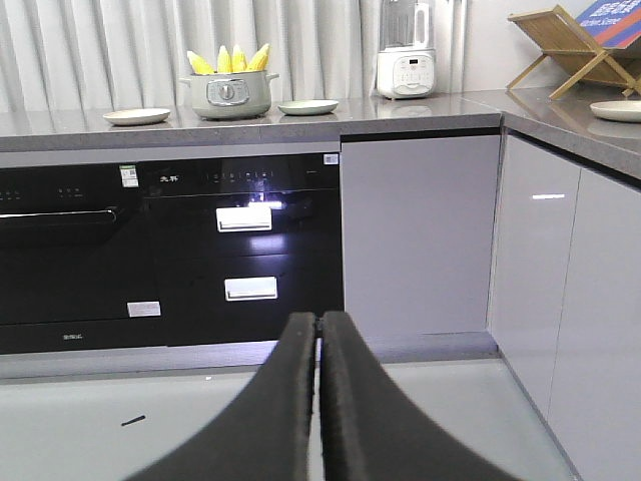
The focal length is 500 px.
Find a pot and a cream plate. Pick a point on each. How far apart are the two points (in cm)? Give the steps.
Pot: at (221, 95), depth ≈ 144.4 cm
Cream plate: at (136, 115), depth ≈ 153.0 cm
Offset across the image ≈ 28.1 cm
Depth offset = 153.0 − 144.4 = 8.6 cm
Distance = √(offset across the image² + depth offset²) = √(28.1² + 8.6²) = 29.4 cm
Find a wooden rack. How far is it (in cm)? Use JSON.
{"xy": [562, 39], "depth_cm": 162.5}
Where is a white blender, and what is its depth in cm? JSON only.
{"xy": [406, 67], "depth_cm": 175.8}
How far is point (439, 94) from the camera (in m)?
1.911
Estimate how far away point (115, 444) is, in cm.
138.4
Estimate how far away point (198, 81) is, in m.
1.468
